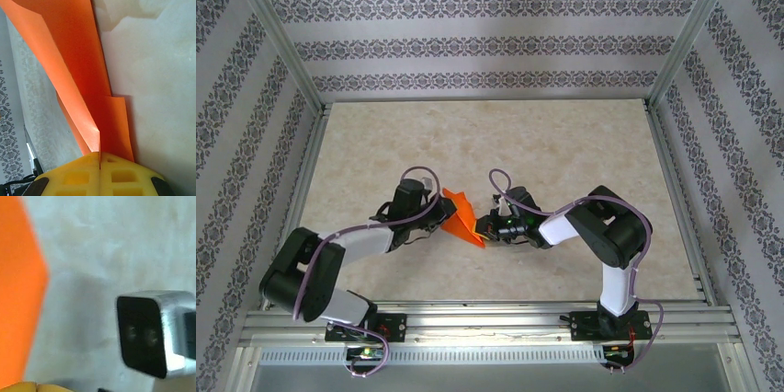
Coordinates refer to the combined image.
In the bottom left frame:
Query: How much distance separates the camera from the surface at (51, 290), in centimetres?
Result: Around 20.0cm.
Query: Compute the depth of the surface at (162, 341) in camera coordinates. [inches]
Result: Maybe 7.8in.
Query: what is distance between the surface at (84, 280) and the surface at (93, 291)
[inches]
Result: That's roughly 0.6in.
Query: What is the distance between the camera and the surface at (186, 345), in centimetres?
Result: I'd estimate 20.0cm.
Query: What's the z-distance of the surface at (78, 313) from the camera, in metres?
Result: Approximately 0.227m.
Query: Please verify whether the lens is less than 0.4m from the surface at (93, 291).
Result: Yes.
